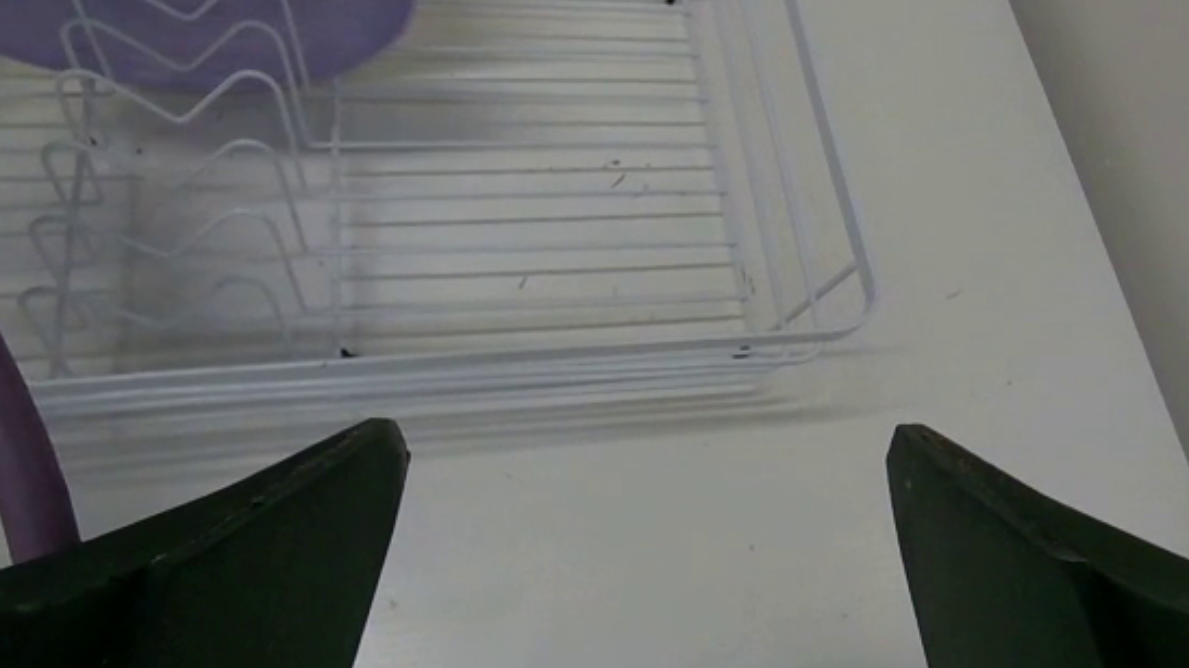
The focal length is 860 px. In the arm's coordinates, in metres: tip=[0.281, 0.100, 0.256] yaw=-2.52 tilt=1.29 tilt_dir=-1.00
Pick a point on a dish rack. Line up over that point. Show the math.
Dish rack: pixel (577, 196)
Spot straight below the gripper: (573, 601)
Gap right in the picture: about -0.008 m
Gap up in the picture: about 0.205 m
Picture right, in the arm's axes = (cos(yaw), sin(yaw)) = (cos(-2.52), sin(-2.52)) = (-0.813, -0.582)
Picture up, in the arm's axes = (-sin(yaw), cos(yaw)) = (0.582, -0.813)
Move = gap right * picture right + gap up * picture up = -0.008 * (-0.813, -0.582) + 0.205 * (0.582, -0.813) = (0.126, -0.162) m
New position = tip + move = (0.281, 0.100) + (0.126, -0.162) = (0.407, -0.062) m
Length of the move = sqrt(0.126^2 + (-0.162)^2) = 0.205 m
Lined up before moving (within 0.02 m)? 0.205 >= 0.02, so no
